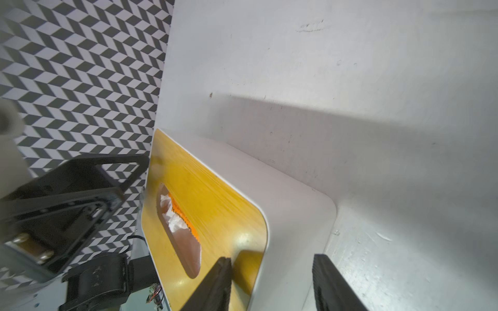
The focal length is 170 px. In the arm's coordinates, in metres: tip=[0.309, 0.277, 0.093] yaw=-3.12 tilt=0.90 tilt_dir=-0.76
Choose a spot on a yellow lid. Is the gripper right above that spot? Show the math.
Yellow lid: pixel (215, 210)
Where the gripper would land: (261, 260)
Offset right in the picture ≈ -0.033 m
Offset up in the picture ≈ 0.023 m
Picture right, in the arm's axes = (cos(yaw), sin(yaw)) = (cos(-3.12), sin(-3.12)) = (-1.000, -0.022)
Picture up, in the arm's axes = (-sin(yaw), cos(yaw)) = (0.022, -1.000)
Move = offset right · picture right + offset up · picture up = -0.033 · (-1.000, -0.022) + 0.023 · (0.022, -1.000) = (0.034, -0.022) m
Goal = tip + move = (0.309, 0.277) + (0.034, -0.022) = (0.343, 0.255) m
Distance to move = √(0.034² + (-0.022)²) = 0.040 m
Lined up (within 0.02 m)? 0.040 ≥ 0.02, so no
